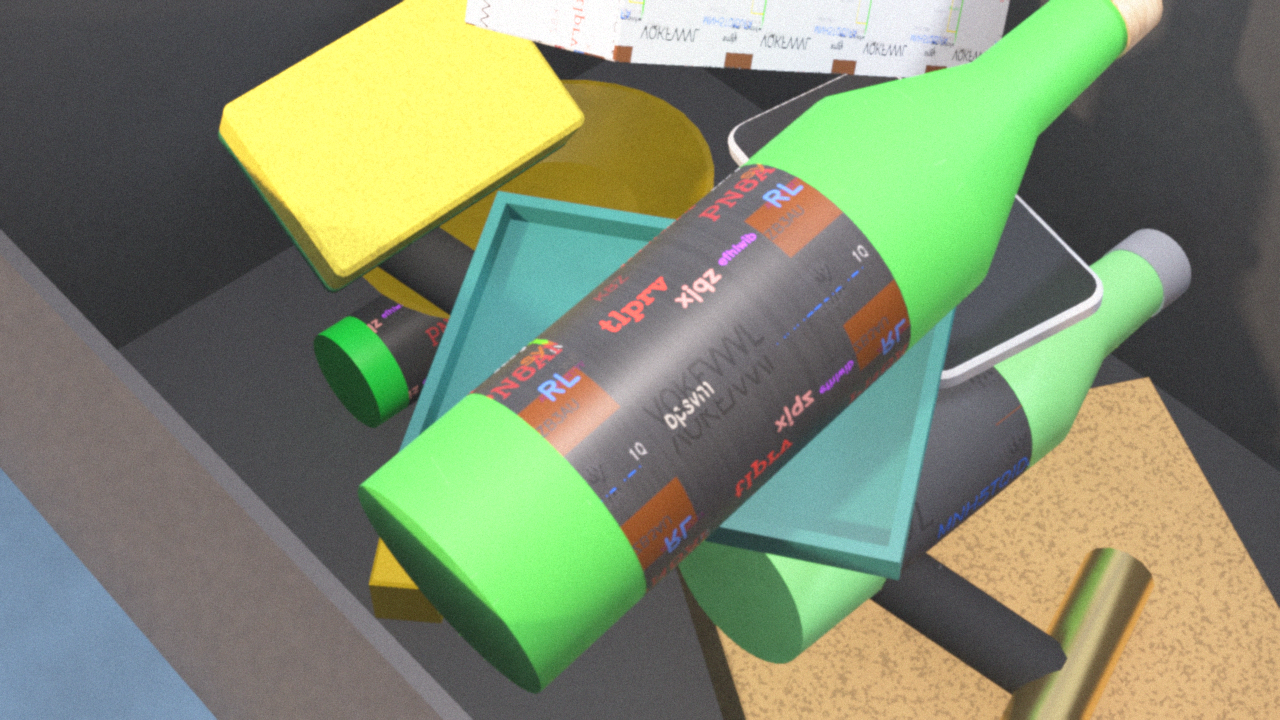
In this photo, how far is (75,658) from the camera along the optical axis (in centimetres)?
68.0

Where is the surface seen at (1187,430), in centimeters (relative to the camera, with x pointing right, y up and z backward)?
(23.5, -3.0, -75.5)

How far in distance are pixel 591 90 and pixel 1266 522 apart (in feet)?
1.126

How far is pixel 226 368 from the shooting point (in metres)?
0.771

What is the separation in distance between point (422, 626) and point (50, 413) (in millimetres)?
173

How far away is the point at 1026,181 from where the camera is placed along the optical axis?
0.764 m

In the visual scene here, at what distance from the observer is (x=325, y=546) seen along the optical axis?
0.711 meters

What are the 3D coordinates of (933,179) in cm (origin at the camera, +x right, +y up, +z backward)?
(8.5, 5.2, -51.0)

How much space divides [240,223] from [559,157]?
14.6 centimetres

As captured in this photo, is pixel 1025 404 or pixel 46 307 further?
pixel 1025 404

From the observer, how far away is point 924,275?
1.675ft

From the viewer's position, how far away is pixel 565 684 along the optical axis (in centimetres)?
67.2

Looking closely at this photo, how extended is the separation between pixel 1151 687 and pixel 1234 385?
165mm

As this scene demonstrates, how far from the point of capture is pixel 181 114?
0.722 metres

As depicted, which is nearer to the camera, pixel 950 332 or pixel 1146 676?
pixel 950 332

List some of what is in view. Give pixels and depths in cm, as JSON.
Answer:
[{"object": "sponge", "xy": [395, 133], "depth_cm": 60.9}]

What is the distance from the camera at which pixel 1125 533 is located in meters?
0.669

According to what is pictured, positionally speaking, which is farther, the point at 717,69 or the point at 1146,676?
the point at 717,69
